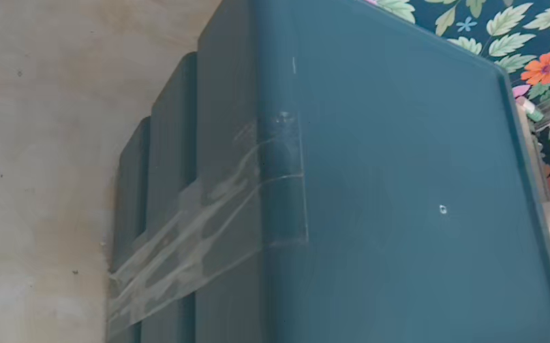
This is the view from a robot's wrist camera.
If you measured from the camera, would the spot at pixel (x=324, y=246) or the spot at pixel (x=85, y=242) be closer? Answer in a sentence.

Looking at the spot at pixel (x=324, y=246) and the spot at pixel (x=85, y=242), the camera sits closer to the spot at pixel (x=324, y=246).

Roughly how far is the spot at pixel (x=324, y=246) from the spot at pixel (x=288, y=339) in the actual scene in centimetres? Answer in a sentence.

The 3D distance between the spot at pixel (x=324, y=246) and the spot at pixel (x=288, y=339) comes to 3.3 centimeters.

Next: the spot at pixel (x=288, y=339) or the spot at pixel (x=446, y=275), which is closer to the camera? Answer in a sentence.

Of the spot at pixel (x=446, y=275) and the spot at pixel (x=288, y=339), the one nearer the lens is the spot at pixel (x=288, y=339).

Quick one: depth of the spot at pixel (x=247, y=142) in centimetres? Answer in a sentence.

Along the camera's viewing axis, the spot at pixel (x=247, y=142) is 18.9 centimeters out.

